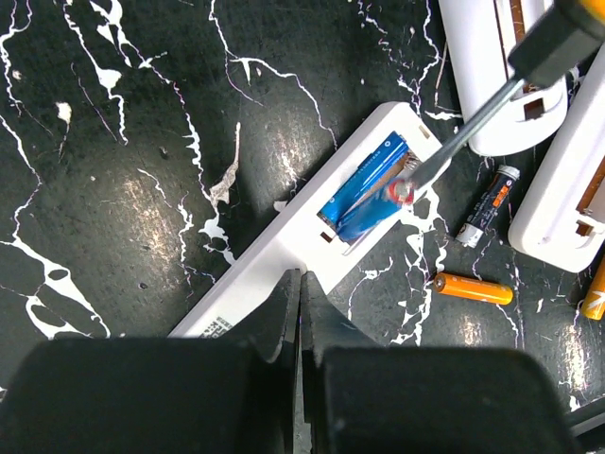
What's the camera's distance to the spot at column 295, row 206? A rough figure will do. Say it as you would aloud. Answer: One hundred fifty-two millimetres
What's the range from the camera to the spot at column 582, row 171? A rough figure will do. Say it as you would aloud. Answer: One hundred sixty-nine millimetres
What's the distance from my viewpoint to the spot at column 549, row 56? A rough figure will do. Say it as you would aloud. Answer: Seventy-five millimetres
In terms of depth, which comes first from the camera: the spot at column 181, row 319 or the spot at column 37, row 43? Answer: The spot at column 37, row 43
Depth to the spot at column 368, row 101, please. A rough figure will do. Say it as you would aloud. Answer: One hundred sixty millimetres
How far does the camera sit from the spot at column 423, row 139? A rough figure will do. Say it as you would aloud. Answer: One hundred forty-seven millimetres
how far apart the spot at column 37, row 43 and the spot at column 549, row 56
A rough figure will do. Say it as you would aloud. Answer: One hundred fifty-nine millimetres
